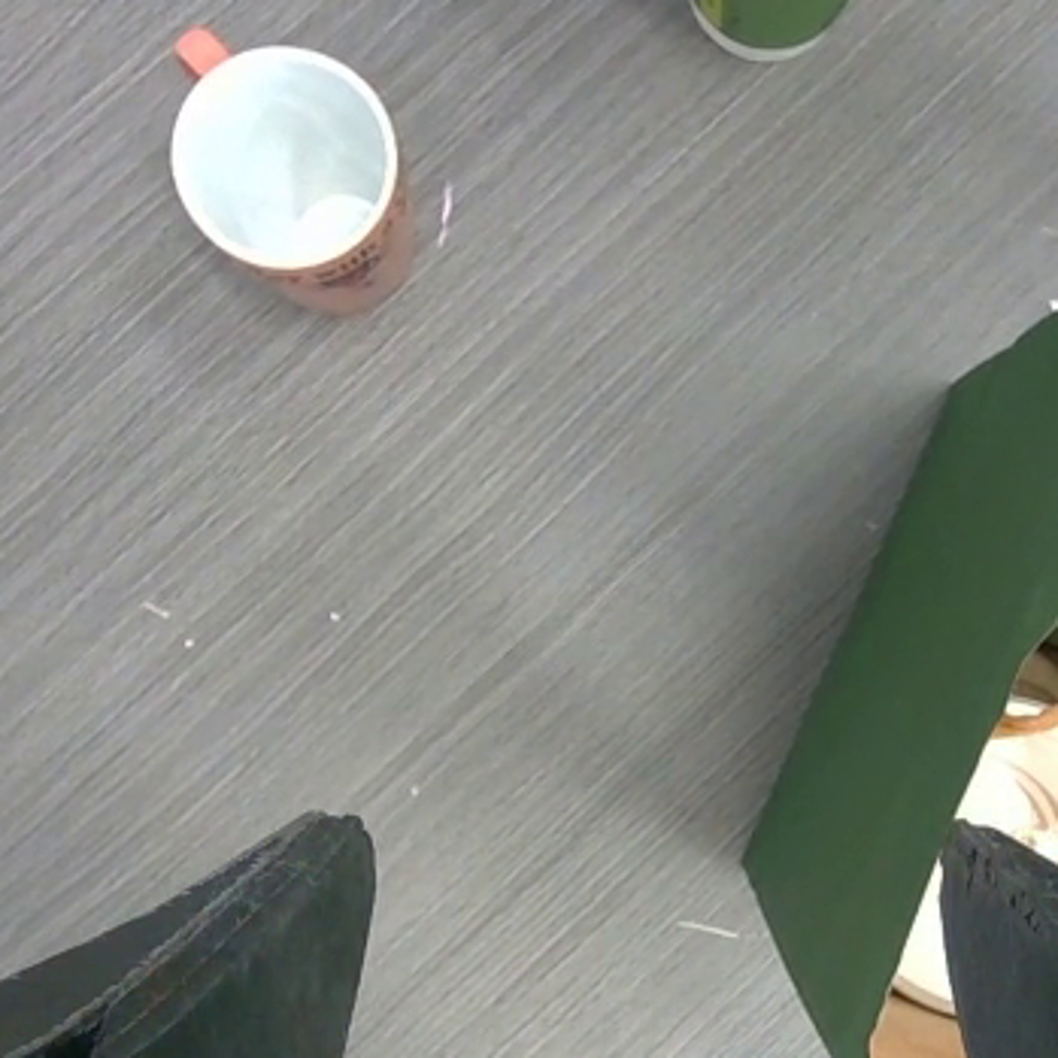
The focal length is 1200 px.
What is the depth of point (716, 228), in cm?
46.0
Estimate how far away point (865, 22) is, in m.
0.462
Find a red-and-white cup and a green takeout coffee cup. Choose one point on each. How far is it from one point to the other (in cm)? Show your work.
Red-and-white cup: at (289, 171), depth ~ 41.8 cm
Green takeout coffee cup: at (768, 10), depth ~ 41.7 cm
Difference in the image plane ~ 17.8 cm
Depth difference = 41.8 - 41.7 = 0.1 cm
Total distance = sqrt(difference in the image plane**2 + depth difference**2) = sqrt(17.8**2 + 0.1**2) = 17.8 cm
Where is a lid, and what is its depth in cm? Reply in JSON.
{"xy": [1056, 789], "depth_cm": 31.8}
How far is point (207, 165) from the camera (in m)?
0.374
